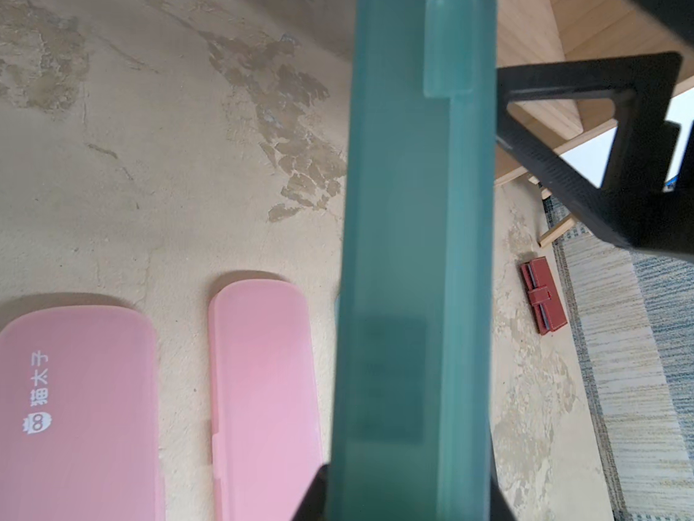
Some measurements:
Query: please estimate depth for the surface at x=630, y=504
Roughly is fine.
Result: about 0.61m
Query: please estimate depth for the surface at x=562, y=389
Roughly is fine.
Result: about 0.57m
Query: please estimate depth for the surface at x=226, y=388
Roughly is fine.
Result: about 0.31m
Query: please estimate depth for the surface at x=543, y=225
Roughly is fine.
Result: about 0.68m
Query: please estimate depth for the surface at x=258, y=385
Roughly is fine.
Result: about 0.32m
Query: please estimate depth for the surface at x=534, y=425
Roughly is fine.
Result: about 0.51m
